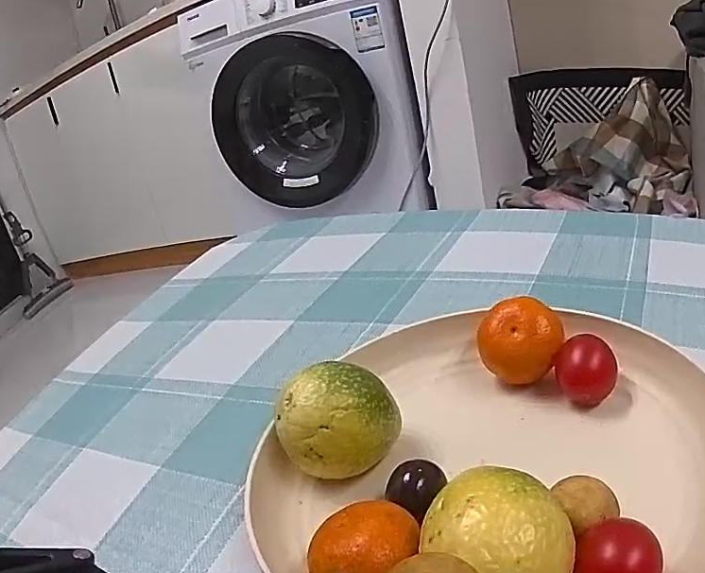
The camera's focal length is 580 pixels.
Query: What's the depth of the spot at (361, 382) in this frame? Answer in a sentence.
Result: From the look of it, the spot at (361, 382) is 237 millimetres from the camera.
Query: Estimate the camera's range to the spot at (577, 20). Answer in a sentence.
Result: From the viewpoint of this photo, the spot at (577, 20) is 1693 millimetres away.
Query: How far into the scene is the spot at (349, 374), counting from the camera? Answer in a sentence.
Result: Along the camera's viewing axis, the spot at (349, 374) is 239 millimetres out.
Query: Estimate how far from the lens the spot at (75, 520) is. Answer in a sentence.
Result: The spot at (75, 520) appears at a camera distance of 278 millimetres.
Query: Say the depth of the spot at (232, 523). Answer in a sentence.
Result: From the look of it, the spot at (232, 523) is 245 millimetres from the camera.
